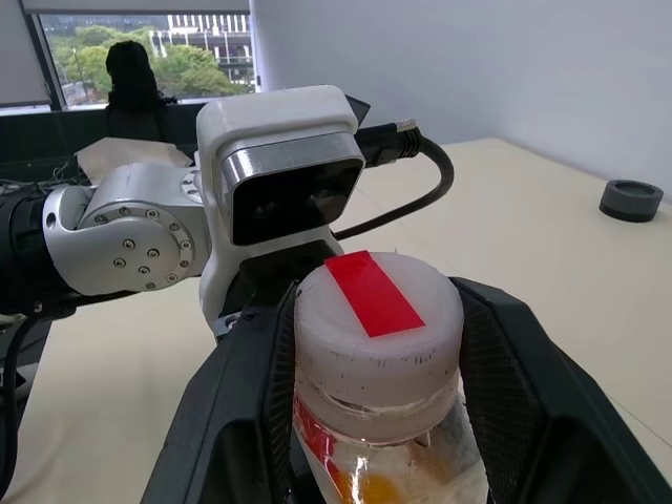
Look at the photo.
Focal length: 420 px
Please report the distance between the lens and the surface at <56, 458>. A rough figure will do. Use a full sentence. In camera coordinates, the surface at <56, 458> has a depth of 26 centimetres.
How much distance separates the camera from the surface at <38, 392>? A rough figure will do. Use a full sentence. The estimated depth of the surface at <38, 392> from the camera is 30 centimetres.
How far apart are the surface at <380, 464> and the surface at <46, 200> in real space, point to point? A rough figure will do. Use a full sentence. Measured point to point, the surface at <380, 464> and the surface at <46, 200> are 20 centimetres apart.
Looking at this photo, what's the depth of the surface at <380, 464>? A rough figure will do. Use a full sentence. The camera is separated from the surface at <380, 464> by 10 centimetres.
Does the surface at <534, 453> appear closer to the camera than the surface at <46, 200> in this picture? Write 1 for yes and 0 for no. 1
How far does the surface at <179, 414> lie from the point of view of this shot? A rough figure will do. Use a full sentence. Looking through the camera, the surface at <179, 414> is about 6 centimetres away.
